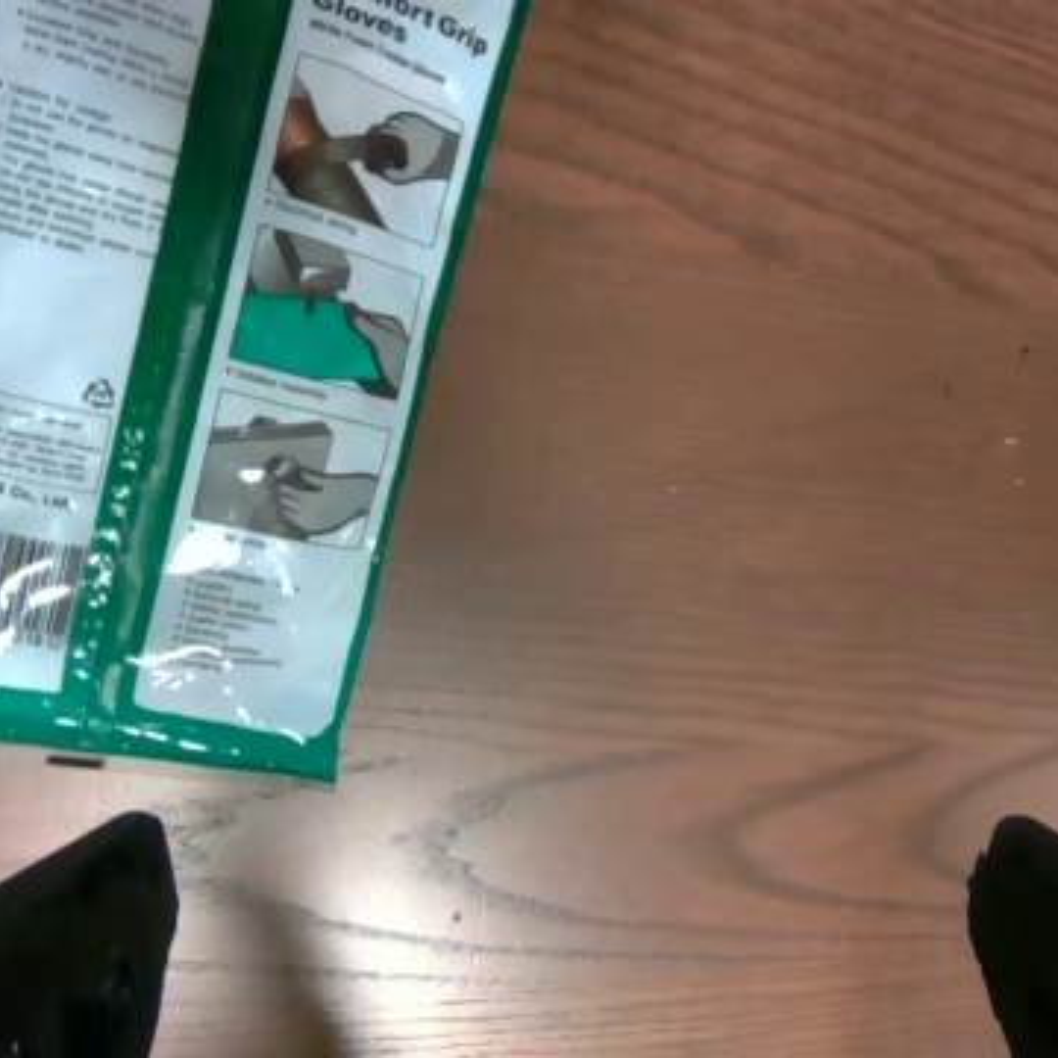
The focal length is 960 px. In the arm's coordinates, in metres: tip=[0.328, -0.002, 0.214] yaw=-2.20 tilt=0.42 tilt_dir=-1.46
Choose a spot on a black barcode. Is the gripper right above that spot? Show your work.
Black barcode: pixel (7, 577)
Spot straight below the gripper: (346, 524)
Error right in the image: about -0.093 m
Error up in the image: about -0.011 m
Image right, in the arm's axes = (cos(yaw), sin(yaw)) = (cos(-2.20), sin(-2.20)) = (-0.589, -0.808)
Image up, in the arm's axes = (-sin(yaw), cos(yaw)) = (0.808, -0.589)
Move = error right * image right + error up * image up = -0.093 * (-0.589, -0.808) + (-0.011) * (0.808, -0.589) = (0.046, 0.082) m
Target = tip + move = (0.328, -0.002) + (0.046, 0.082) = (0.374, 0.080) m
Length of the move = sqrt(0.046^2 + 0.082^2) = 0.094 m
Lined up (within 0.02 m)? 0.094 >= 0.02, so no
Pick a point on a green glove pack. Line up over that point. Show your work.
Green glove pack: pixel (221, 148)
Spot straight below the gripper: (346, 524)
Error right in the image: about -0.030 m
Error up in the image: about 0.106 m
Image right, in the arm's axes = (cos(yaw), sin(yaw)) = (cos(-2.20), sin(-2.20)) = (-0.589, -0.808)
Image up, in the arm's axes = (-sin(yaw), cos(yaw)) = (0.808, -0.589)
Move = error right * image right + error up * image up = -0.030 * (-0.589, -0.808) + 0.106 * (0.808, -0.589) = (0.103, -0.038) m
Target = tip + move = (0.328, -0.002) + (0.103, -0.038) = (0.431, -0.040) m
Length of the move = sqrt(0.103^2 + (-0.038)^2) = 0.110 m
Lined up before the move (within 0.02 m)? 0.110 >= 0.02, so no
